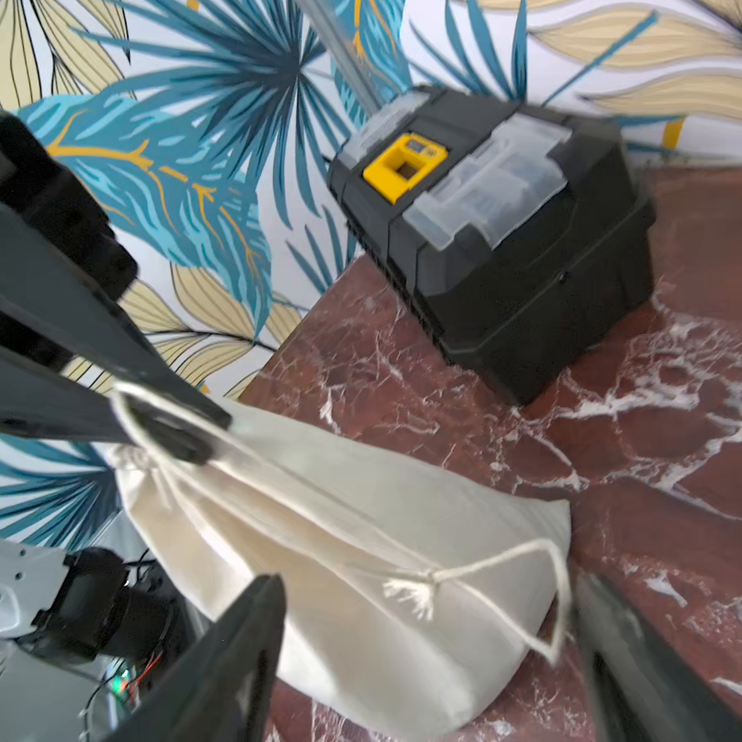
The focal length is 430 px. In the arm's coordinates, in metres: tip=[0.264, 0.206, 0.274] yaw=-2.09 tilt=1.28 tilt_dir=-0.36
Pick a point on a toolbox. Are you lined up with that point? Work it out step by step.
Toolbox: pixel (495, 200)
Spot straight below the gripper: (634, 731)
Offset right in the image ≈ 0.016 m (measured in the arm's xy plane; from this camera angle, the point appears left of the landing spot)
Offset up in the image ≈ 0.271 m
Image right, in the arm's axes = (cos(yaw), sin(yaw)) = (cos(-2.09), sin(-2.09)) = (-0.496, -0.868)
Image up, in the arm's axes = (-sin(yaw), cos(yaw)) = (0.868, -0.496)
Move = offset right · image right + offset up · image up = 0.016 · (-0.496, -0.868) + 0.271 · (0.868, -0.496) = (0.227, -0.148) m
New position = tip + move = (0.264, 0.206) + (0.227, -0.148) = (0.491, 0.058) m
Distance to move = √(0.227² + (-0.148)²) = 0.271 m
Lined up (within 0.02 m)? 0.271 ≥ 0.02, so no
